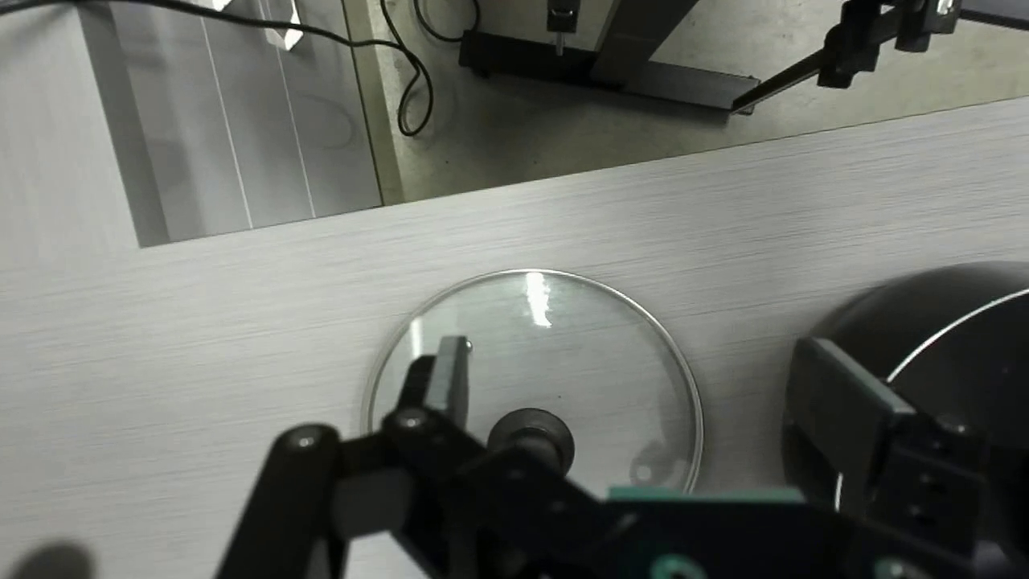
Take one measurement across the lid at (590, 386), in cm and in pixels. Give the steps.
Real size ≈ 23.1 cm
Edges: (396, 333), (702, 417)
Apparent size = √((702 - 396)² + (417 - 333)²) = 317 px
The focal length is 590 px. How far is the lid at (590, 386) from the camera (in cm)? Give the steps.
Depth = focal length × real size / apparent size = 590 × 23.1 / 317 = 43.0 cm
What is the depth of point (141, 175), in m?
0.47
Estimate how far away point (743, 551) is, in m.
0.09
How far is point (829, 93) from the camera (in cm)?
122.1
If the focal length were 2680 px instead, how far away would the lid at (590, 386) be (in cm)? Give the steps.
Depth = focal length × real size / apparent size = 2680 × 23.1 / 317 = 195.3 cm
